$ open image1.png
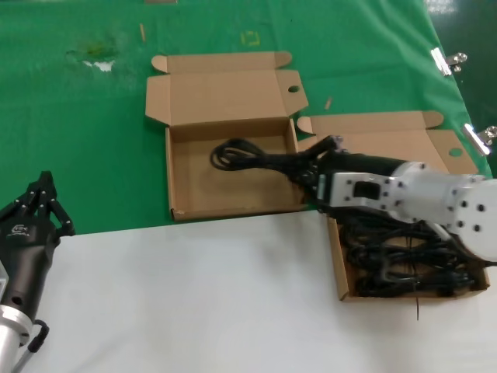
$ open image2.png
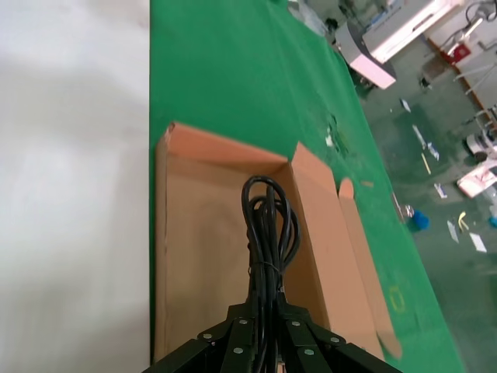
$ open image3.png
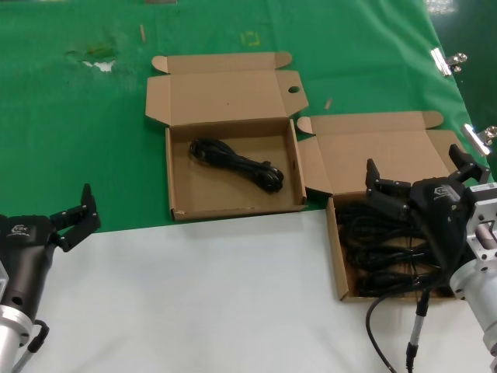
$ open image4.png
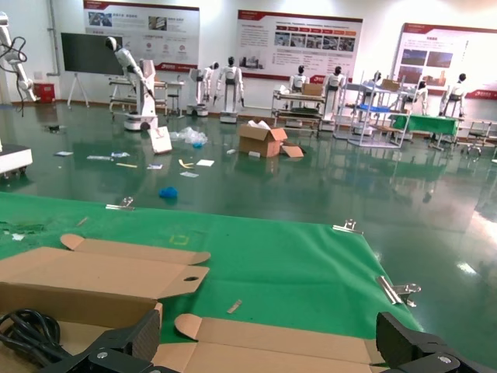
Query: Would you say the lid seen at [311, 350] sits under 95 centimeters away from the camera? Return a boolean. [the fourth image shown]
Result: true
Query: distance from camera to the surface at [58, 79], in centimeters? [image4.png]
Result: 658.1
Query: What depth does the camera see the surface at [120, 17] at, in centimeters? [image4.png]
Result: 614.0
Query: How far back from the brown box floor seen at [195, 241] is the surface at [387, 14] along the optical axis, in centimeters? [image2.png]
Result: 243.9
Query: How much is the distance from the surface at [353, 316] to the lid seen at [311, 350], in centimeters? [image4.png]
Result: 11.2
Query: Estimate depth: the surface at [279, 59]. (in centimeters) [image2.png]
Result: 67.5
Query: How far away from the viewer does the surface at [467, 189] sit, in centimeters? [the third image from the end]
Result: 350.4
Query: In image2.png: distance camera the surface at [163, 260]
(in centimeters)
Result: 26.9
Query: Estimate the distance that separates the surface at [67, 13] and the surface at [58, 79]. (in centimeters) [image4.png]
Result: 133.3
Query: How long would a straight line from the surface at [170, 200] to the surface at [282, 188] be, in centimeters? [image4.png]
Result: 119.8
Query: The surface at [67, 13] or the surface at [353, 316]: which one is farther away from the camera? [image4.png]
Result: surface at [67, 13]
